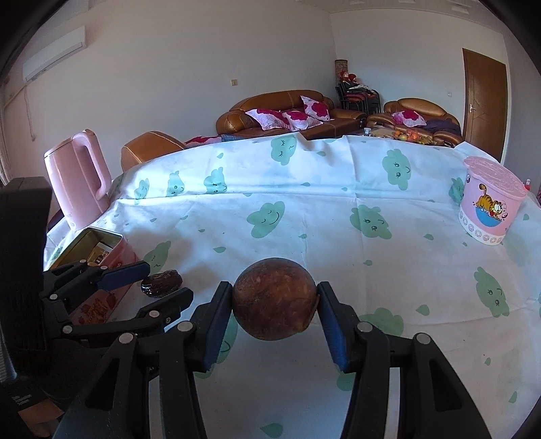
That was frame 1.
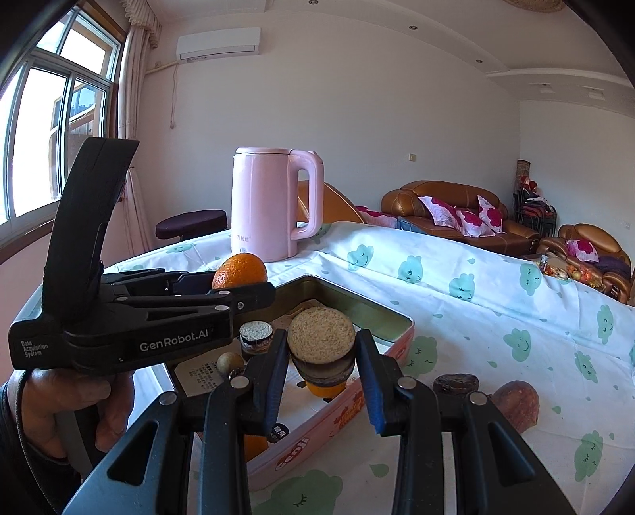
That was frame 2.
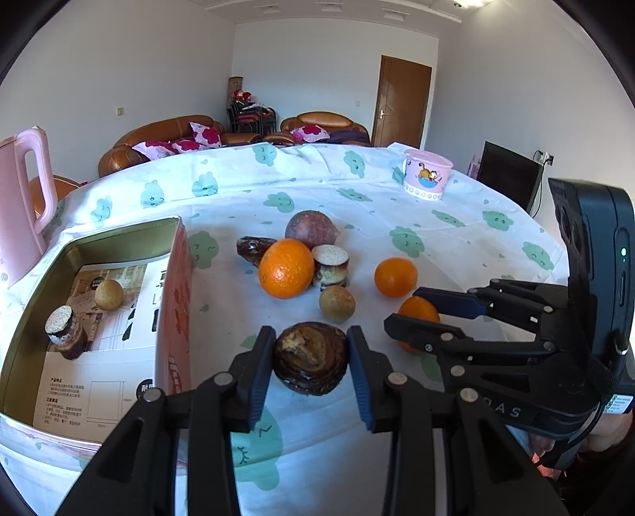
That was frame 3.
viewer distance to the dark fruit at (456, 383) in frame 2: 16.4 cm.
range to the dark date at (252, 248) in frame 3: 20.5 cm.
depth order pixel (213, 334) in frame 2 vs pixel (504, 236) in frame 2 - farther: Pixel (504, 236) in frame 2.
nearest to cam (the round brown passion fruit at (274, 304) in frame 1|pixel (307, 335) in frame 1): The round brown passion fruit at (274, 304) in frame 1.
